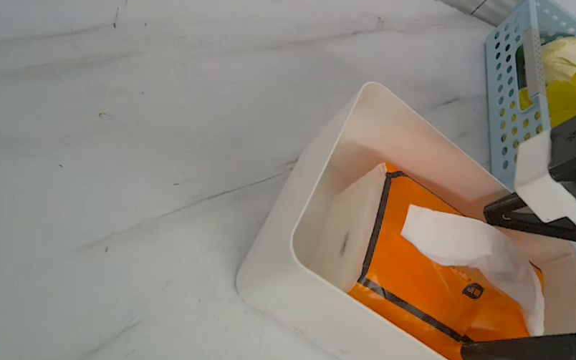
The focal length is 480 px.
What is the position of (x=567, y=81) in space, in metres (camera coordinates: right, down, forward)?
(0.292, -0.095, 0.452)

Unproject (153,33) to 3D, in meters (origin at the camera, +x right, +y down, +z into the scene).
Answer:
(-0.091, -0.099, 0.359)

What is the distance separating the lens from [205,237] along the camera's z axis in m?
0.327

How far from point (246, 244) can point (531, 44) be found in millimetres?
323

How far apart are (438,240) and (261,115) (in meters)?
0.164

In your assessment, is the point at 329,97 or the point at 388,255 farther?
the point at 329,97

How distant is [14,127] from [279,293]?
6.79 inches

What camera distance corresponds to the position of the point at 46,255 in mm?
290

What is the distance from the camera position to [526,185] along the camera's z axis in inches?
8.01

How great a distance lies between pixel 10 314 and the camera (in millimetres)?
277

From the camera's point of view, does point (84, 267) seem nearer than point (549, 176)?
No

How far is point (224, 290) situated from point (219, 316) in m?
0.014

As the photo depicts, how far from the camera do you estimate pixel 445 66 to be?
0.491 meters

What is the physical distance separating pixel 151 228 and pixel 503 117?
34.3 cm

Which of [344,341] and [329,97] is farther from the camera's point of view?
[329,97]

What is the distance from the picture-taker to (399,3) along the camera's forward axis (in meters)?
0.493

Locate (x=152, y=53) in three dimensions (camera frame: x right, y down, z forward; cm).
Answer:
(-9.0, -8.4, 35.3)

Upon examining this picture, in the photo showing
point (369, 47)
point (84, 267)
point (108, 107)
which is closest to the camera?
point (84, 267)

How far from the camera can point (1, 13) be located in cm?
32.0

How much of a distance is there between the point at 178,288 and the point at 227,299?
0.030 m

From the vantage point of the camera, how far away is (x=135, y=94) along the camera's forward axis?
0.338 metres

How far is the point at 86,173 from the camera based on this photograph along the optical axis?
0.311 meters

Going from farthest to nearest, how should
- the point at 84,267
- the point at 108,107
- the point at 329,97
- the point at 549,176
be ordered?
the point at 329,97 > the point at 108,107 > the point at 84,267 > the point at 549,176
